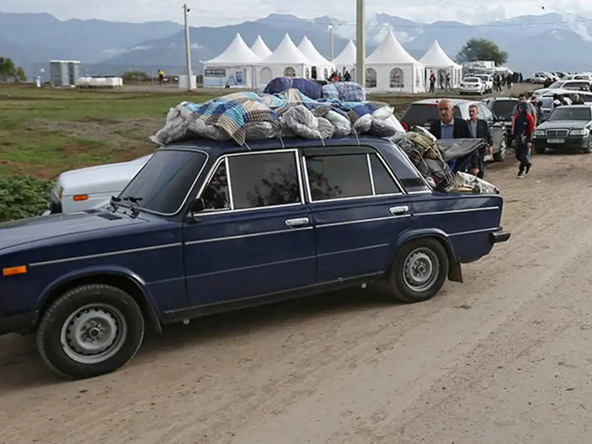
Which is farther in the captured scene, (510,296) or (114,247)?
(510,296)

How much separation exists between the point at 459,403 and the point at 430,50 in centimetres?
6735

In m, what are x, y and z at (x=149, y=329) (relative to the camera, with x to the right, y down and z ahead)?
(-1.31, 0.96, 6.42)

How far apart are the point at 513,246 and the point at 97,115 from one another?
19830mm

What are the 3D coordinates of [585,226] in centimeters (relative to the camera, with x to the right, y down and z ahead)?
(430, 6, 1068)

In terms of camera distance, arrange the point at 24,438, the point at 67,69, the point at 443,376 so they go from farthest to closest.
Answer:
the point at 67,69
the point at 443,376
the point at 24,438

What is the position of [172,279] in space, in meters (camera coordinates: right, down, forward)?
(-0.96, 0.45, 5.62)

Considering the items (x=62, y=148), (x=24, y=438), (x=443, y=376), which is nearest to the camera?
(x=24, y=438)

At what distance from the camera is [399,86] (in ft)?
188

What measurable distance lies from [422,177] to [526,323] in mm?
1716

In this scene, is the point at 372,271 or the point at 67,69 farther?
the point at 67,69

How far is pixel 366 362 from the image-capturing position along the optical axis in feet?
18.2

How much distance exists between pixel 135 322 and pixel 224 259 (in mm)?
861

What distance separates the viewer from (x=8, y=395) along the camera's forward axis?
5.13 meters

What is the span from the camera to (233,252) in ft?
19.2

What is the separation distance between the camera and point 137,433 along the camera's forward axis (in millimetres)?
4467

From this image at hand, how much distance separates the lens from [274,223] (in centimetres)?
605

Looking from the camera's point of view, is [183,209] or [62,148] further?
[62,148]

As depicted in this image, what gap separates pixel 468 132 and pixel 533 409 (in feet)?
21.2

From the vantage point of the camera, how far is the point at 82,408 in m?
4.87

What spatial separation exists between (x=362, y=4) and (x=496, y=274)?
16.7 meters

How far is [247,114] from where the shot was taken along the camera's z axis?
6261 millimetres

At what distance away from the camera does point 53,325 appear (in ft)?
16.9
